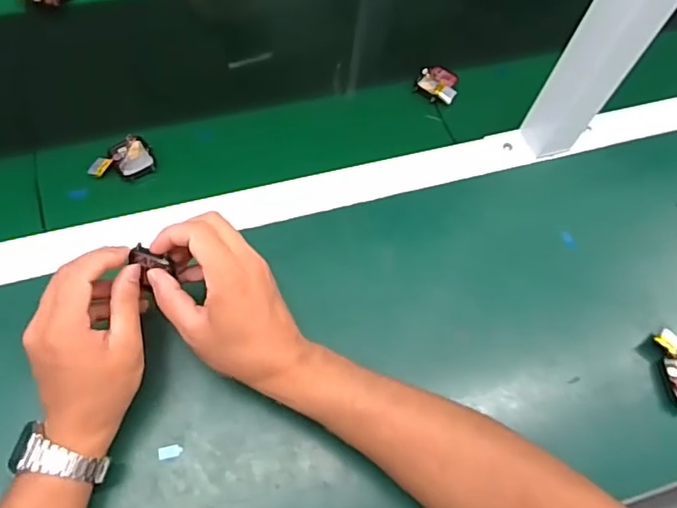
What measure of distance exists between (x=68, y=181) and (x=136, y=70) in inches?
34.36

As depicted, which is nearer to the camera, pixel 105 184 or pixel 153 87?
pixel 105 184

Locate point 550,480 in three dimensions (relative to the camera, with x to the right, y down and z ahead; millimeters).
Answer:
(133, 142, 369)

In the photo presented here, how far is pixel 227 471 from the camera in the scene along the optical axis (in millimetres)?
421

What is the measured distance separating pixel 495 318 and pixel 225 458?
24.7cm

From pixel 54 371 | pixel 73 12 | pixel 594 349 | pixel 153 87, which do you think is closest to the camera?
pixel 54 371

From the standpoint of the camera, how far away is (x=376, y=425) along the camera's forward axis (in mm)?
379

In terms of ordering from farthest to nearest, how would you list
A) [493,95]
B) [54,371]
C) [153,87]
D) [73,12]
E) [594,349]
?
[153,87] → [73,12] → [493,95] → [594,349] → [54,371]

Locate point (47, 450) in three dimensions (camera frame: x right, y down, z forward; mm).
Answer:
(-190, 128, 363)

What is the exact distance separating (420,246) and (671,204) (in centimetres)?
25.2

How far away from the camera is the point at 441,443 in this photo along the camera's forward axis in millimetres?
378

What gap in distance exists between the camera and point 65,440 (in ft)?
1.199

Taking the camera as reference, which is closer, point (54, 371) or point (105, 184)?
point (54, 371)

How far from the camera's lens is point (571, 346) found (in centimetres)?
48.6

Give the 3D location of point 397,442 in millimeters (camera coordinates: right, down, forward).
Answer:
(38, 123, 378)

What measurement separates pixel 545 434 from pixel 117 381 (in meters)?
0.328

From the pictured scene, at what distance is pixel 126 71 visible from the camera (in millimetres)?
1277

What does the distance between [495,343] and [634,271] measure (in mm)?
146

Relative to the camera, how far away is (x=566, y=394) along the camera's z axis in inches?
18.52

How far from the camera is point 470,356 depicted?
0.473 m

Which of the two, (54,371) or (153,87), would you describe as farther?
(153,87)

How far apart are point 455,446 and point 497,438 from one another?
0.030m

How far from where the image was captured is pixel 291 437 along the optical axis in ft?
1.437
